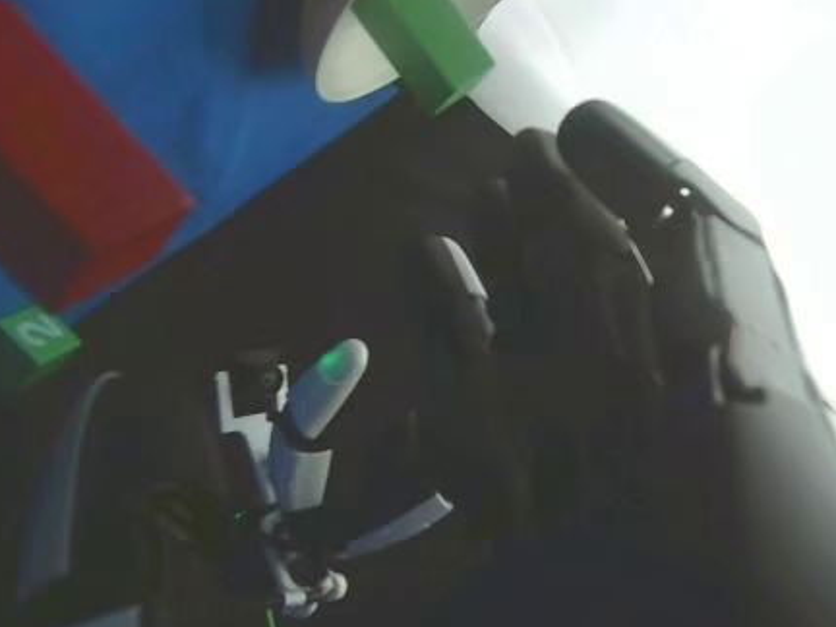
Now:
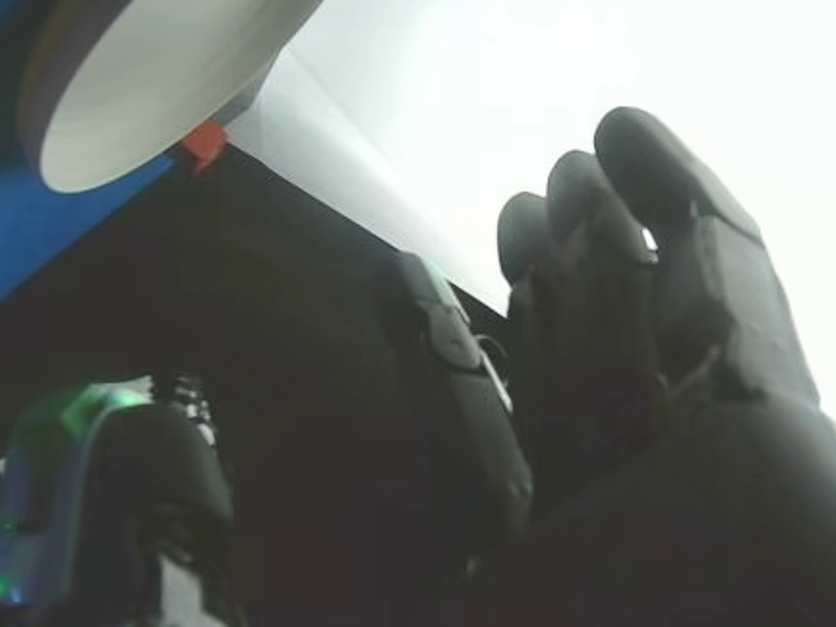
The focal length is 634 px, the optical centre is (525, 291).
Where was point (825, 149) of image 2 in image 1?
out of view
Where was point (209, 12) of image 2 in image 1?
out of view
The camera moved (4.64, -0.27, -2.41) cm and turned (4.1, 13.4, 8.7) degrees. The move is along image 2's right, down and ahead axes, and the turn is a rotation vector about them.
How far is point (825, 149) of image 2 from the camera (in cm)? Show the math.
In image 1: out of view, so can't triangulate
Depth ≈ 45.8 cm
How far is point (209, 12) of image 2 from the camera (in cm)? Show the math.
In image 1: out of view, so can't triangulate
Depth ≈ 34.4 cm
